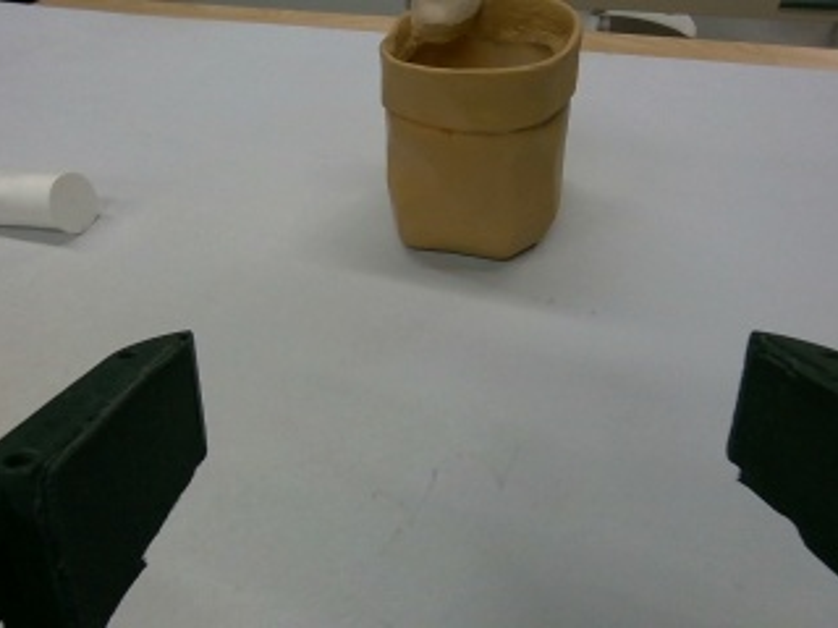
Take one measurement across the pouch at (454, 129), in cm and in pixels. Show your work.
True size ≈ 6.1 cm
Edge pixels: (388, 129), (566, 129)
Size in the image = 566 - 388 = 178 px
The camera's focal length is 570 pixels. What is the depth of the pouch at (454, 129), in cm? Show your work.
Depth = focal length * true size / size in the image = 570 * 6.1 / 178 = 19.5 cm
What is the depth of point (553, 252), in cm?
22.3
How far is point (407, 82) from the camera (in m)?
0.17
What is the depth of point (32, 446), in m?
0.06
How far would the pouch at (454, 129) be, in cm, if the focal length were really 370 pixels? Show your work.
Depth = focal length * true size / size in the image = 370 * 6.1 / 178 = 12.7 cm
